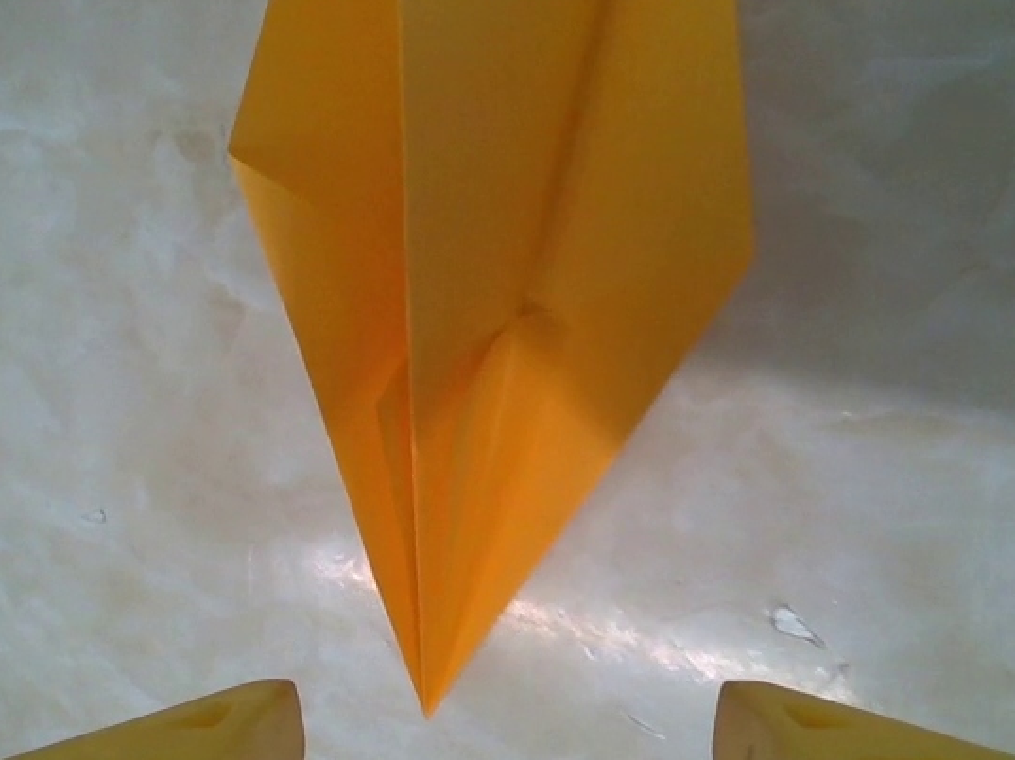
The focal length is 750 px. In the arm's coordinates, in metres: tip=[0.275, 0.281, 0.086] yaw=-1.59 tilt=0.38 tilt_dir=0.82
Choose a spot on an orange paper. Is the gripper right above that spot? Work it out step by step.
Orange paper: pixel (494, 169)
Going straight down, the gripper lands at: (604, 530)
Gap right in the picture: about -0.014 m
Gap up in the picture: about 0.072 m
Picture right, in the arm's axes = (cos(yaw), sin(yaw)) = (cos(-1.59), sin(-1.59)) = (-0.019, -1.000)
Picture up, in the arm's axes = (-sin(yaw), cos(yaw)) = (1.000, -0.019)
Move = gap right * picture right + gap up * picture up = -0.014 * (-0.019, -1.000) + 0.072 * (1.000, -0.019) = (0.072, 0.013) m
Goal = tip + move = (0.275, 0.281) + (0.072, 0.013) = (0.347, 0.294) m
Length of the move = sqrt(0.072^2 + 0.013^2) = 0.073 m
Lined up (within 0.02 m)? 0.073 >= 0.02, so no
